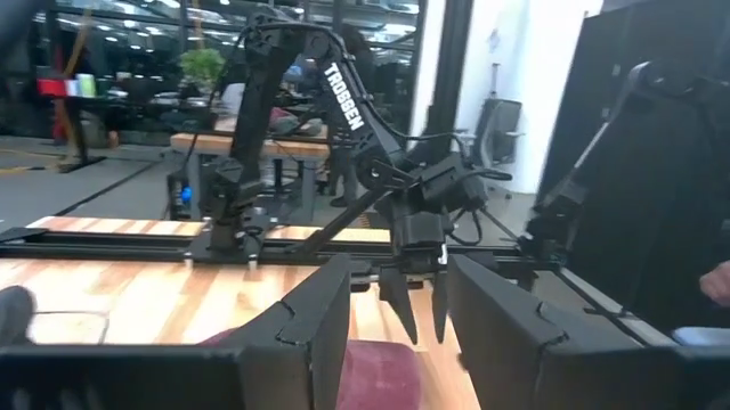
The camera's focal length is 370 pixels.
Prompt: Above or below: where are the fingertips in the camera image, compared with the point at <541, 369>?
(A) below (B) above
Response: B

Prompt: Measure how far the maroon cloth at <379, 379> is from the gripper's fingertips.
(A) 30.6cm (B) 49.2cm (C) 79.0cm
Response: A

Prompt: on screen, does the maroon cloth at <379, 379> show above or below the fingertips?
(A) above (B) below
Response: B

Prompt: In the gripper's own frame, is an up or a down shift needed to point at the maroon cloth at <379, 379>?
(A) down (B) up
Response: A

